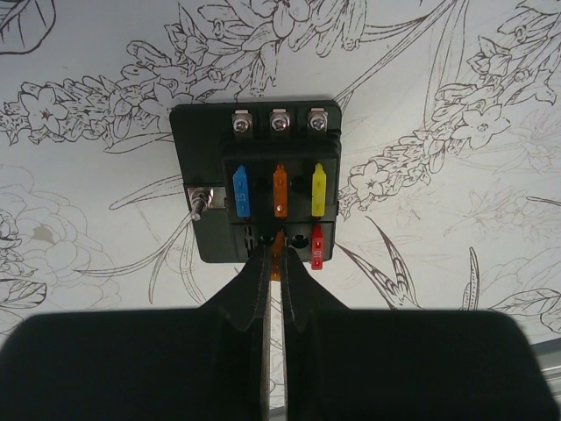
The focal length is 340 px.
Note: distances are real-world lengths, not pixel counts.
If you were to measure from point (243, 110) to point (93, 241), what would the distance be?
11.5cm

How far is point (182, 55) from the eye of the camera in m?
0.131

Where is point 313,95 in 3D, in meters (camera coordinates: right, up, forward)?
(0.013, 0.047, 0.139)

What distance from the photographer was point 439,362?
0.102ft

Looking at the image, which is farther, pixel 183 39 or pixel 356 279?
pixel 356 279

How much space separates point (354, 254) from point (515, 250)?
8.8cm

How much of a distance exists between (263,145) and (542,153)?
0.125 metres

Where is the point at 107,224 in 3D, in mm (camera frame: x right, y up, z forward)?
(-91, -7, 179)

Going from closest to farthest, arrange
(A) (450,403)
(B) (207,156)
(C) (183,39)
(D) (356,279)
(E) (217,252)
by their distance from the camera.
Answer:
(A) (450,403) → (C) (183,39) → (B) (207,156) → (E) (217,252) → (D) (356,279)

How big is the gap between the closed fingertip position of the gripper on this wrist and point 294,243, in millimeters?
15

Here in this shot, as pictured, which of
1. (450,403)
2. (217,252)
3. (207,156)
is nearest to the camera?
(450,403)

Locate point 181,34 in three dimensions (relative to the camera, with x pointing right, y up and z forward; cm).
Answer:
(-3.7, 6.6, 12.7)

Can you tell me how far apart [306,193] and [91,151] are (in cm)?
9.9

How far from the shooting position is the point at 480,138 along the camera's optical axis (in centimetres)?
14.8

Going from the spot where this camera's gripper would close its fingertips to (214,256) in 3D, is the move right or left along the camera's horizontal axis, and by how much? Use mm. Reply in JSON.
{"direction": "left", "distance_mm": 29}

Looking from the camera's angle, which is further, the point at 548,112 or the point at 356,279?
the point at 356,279

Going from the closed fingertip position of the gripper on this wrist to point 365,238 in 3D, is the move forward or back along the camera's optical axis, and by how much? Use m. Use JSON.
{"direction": "forward", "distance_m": 0.032}

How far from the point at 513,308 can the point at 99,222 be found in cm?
24.9

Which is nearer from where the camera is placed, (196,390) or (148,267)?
(196,390)

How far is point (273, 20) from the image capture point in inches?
4.86

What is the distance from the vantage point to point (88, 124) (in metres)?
0.147

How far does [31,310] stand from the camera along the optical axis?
0.221 m

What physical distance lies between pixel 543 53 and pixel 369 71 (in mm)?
65

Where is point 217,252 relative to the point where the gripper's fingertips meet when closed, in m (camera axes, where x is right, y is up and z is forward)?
(-0.027, -0.003, 0.030)

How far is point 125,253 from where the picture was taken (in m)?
0.191

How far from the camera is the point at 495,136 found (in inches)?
5.81

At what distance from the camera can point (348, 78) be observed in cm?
13.5
